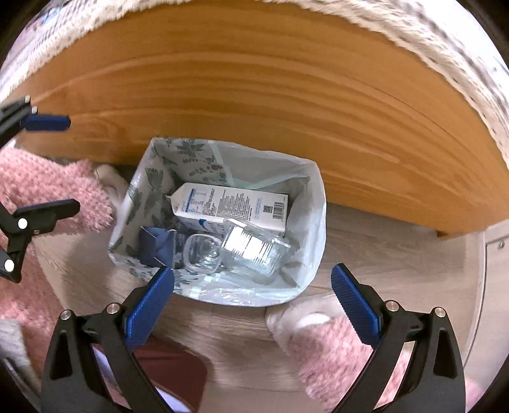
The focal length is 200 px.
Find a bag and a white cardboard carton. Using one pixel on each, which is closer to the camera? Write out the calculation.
Bag: at (170, 162), depth: about 30.5 cm
White cardboard carton: at (202, 205), depth: about 33.8 cm
Depths: 30.5 < 33.8
Closer: bag
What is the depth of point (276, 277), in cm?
27.0
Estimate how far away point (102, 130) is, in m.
0.25
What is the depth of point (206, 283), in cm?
24.4
